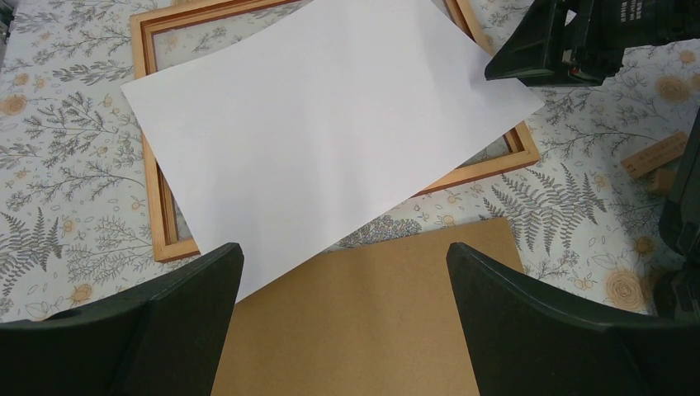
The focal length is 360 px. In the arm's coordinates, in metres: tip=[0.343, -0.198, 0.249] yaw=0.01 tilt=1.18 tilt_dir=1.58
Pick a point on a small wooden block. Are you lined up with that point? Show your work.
Small wooden block: pixel (664, 150)
Spot straight below the gripper: (349, 287)
Error right in the picture ≈ 0.355 m
Error up in the picture ≈ 0.149 m
Picture right, in the arm's axes = (cos(yaw), sin(yaw)) = (cos(0.01), sin(0.01)) = (1.000, 0.010)
Picture up, in the arm's axes = (-sin(yaw), cos(yaw)) = (-0.010, 1.000)
Move = error right * picture right + error up * picture up = 0.355 * (1.000, 0.010) + 0.149 * (-0.010, 1.000) = (0.354, 0.153) m
New position = tip + move = (0.343, -0.198) + (0.354, 0.153) = (0.697, -0.045) m
Distance to move = sqrt(0.354^2 + 0.153^2) = 0.386 m
Lined up (within 0.02 m)? 0.386 >= 0.02, so no
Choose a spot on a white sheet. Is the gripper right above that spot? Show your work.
White sheet: pixel (307, 111)
Spot straight below the gripper: (349, 287)
Error right in the picture ≈ -0.053 m
Error up in the picture ≈ 0.211 m
Picture right, in the arm's axes = (cos(yaw), sin(yaw)) = (cos(0.01), sin(0.01)) = (1.000, 0.010)
Picture up, in the arm's axes = (-sin(yaw), cos(yaw)) = (-0.010, 1.000)
Move = error right * picture right + error up * picture up = -0.053 * (1.000, 0.010) + 0.211 * (-0.010, 1.000) = (-0.055, 0.210) m
New position = tip + move = (0.343, -0.198) + (-0.055, 0.210) = (0.288, 0.012) m
Distance to move = sqrt((-0.055)^2 + 0.210^2) = 0.217 m
Lined up (within 0.02 m)? 0.217 >= 0.02, so no
